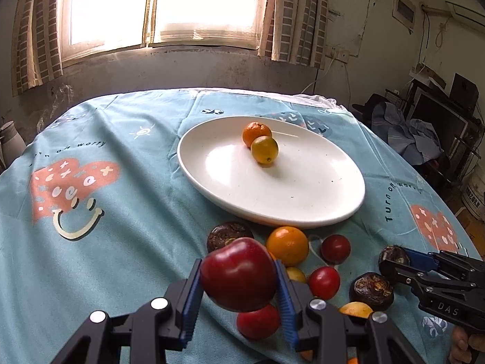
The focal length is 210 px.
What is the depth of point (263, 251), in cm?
10.3
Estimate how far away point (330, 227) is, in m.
0.23
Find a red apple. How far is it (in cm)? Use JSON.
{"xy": [238, 273], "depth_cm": 9.1}
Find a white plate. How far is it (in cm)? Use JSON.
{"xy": [306, 212], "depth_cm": 23.4}
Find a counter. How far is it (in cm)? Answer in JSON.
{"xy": [99, 232], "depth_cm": 18.1}
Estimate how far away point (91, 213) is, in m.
0.19
